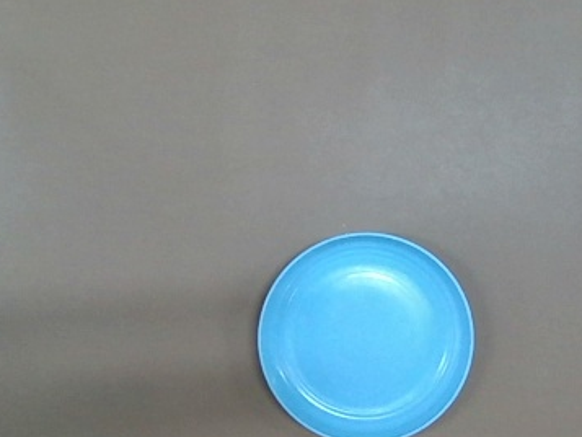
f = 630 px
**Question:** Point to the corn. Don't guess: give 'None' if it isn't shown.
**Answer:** None

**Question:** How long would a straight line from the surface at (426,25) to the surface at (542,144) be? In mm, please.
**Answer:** 154 mm

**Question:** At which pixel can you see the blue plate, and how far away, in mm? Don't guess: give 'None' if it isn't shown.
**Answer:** (365,336), 589 mm

